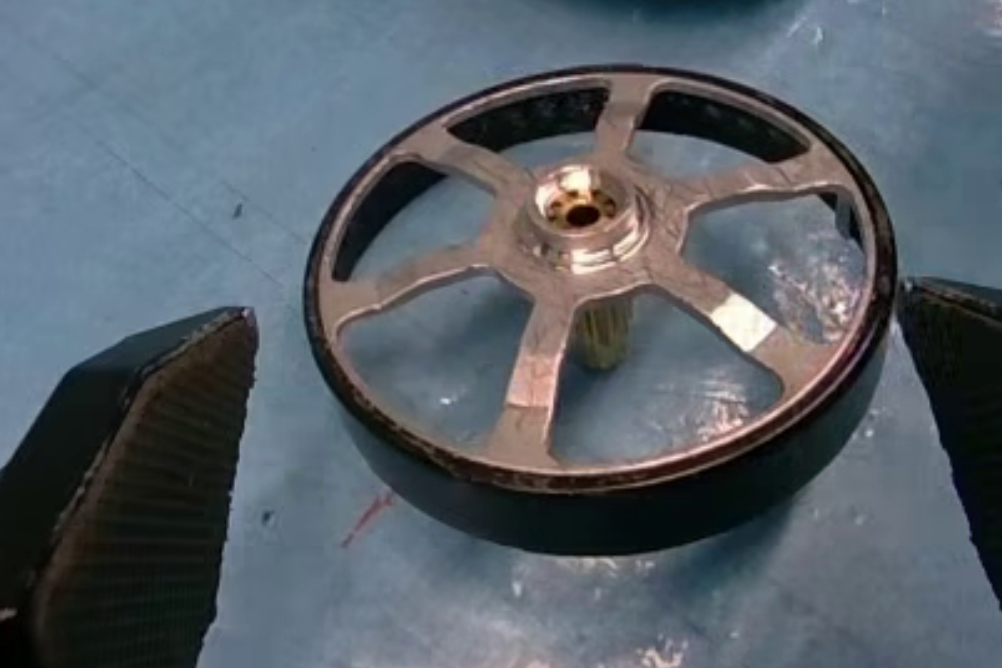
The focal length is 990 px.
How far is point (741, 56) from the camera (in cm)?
19.6
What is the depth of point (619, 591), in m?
0.14
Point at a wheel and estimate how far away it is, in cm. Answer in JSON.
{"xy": [586, 230], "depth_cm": 12.8}
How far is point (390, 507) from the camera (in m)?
0.14
